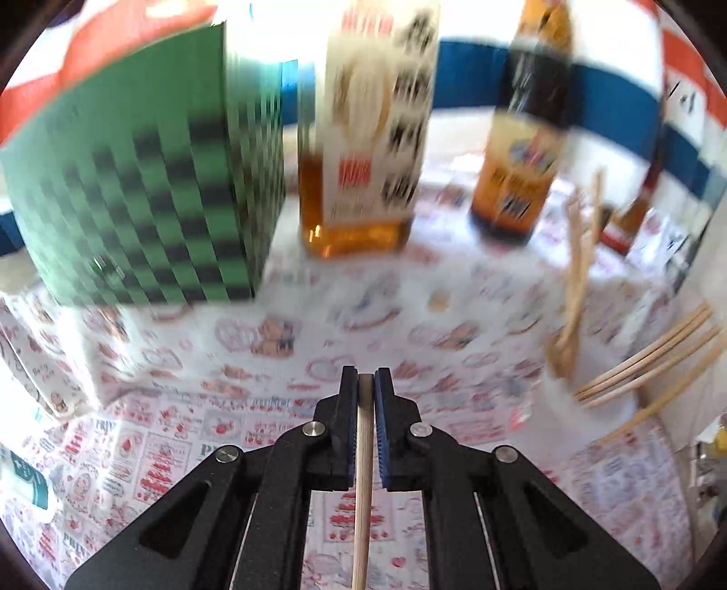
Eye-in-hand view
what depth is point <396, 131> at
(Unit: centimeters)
11.1

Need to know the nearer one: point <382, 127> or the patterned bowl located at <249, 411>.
Patterned bowl not found.

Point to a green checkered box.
<150, 191>

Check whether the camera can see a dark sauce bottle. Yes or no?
Yes.

